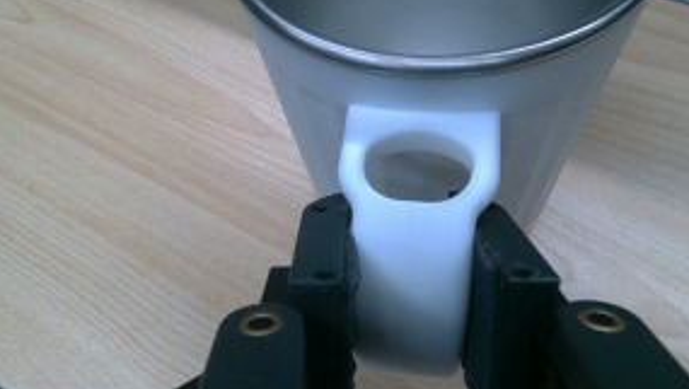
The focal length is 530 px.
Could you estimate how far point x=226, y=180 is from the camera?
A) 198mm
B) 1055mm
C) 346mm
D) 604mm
A)
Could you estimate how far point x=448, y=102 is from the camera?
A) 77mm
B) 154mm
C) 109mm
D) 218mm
A)
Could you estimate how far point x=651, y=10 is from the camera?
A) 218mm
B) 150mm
A)
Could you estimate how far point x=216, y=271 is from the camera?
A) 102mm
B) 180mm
B)
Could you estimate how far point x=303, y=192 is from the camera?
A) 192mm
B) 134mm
A)
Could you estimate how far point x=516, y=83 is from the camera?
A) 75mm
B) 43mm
A)
